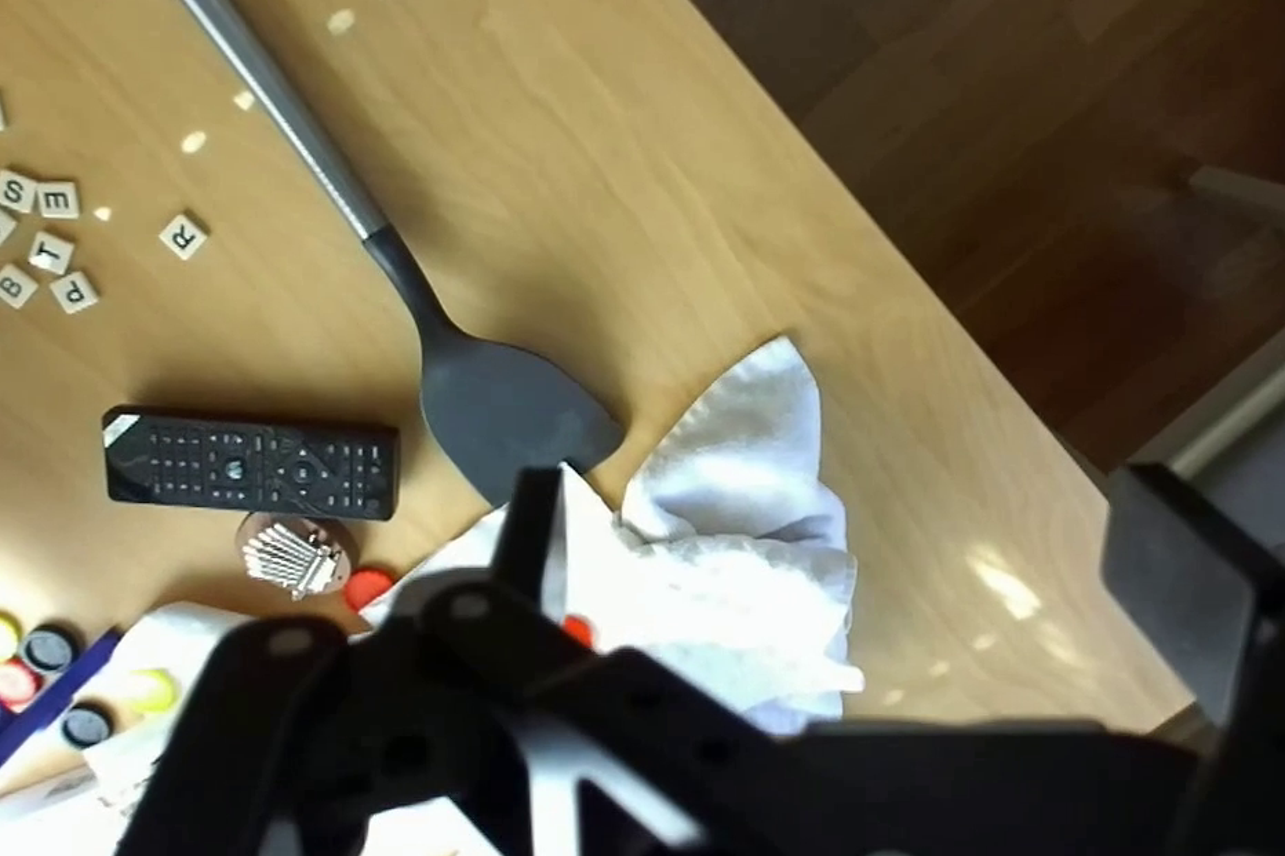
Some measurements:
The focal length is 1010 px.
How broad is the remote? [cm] 5.3
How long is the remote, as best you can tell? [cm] 16.0
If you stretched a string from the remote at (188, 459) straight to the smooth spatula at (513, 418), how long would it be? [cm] 18.2
